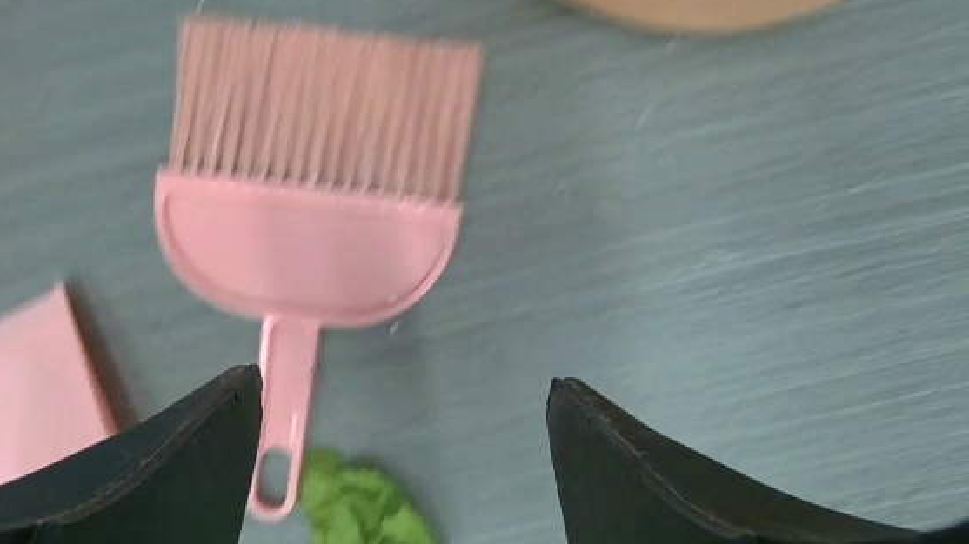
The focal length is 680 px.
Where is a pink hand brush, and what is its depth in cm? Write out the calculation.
Location: (310, 232)
Opposite edges: (263, 520), (332, 28)
Apparent size = √((332 - 263)² + (520 - 28)²) = 497 px
Physical size ≈ 19.7 cm
Depth = focal length · physical size / apparent size = 680 · 19.7 / 497 = 27.0 cm
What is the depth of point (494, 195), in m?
0.269
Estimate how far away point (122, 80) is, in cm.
27.5
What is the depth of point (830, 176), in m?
0.263
